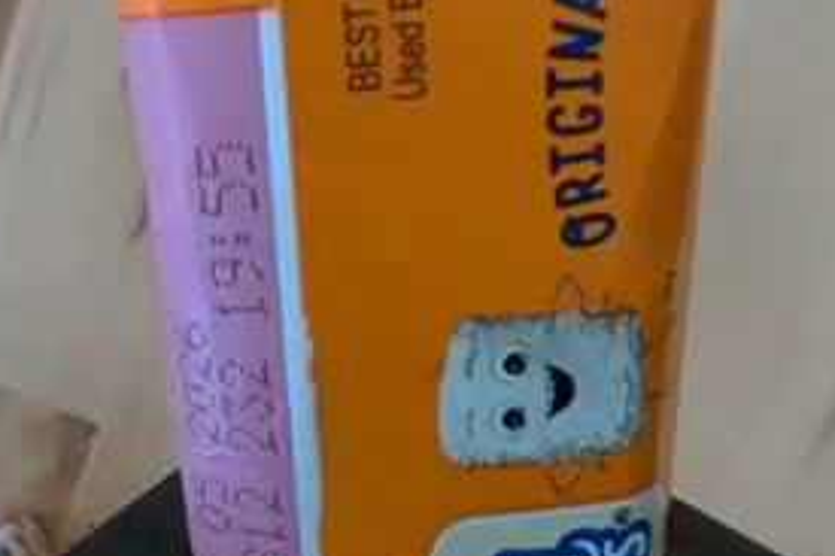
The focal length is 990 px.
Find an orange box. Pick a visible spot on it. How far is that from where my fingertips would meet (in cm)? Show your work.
Where the fingertips would meet: at (410, 502), depth ≈ 11.0 cm
Orange box: at (417, 1), depth ≈ 5.7 cm
Forward = object depth - fingertip depth = 5.7 - 11.0 = -5.3 cm
Right of the fingertips ≈ -0.4 cm
Down from the fingertips ≈ -3.8 cm
Straight-line distance = sqrt(forward^2 + right^2 + down^2) = sqrt((-5.3)^2 + (-0.4)^2 + (-3.8)^2) = 6.5 cm
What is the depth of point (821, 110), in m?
0.198
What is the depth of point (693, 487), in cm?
22.2
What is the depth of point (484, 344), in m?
0.063
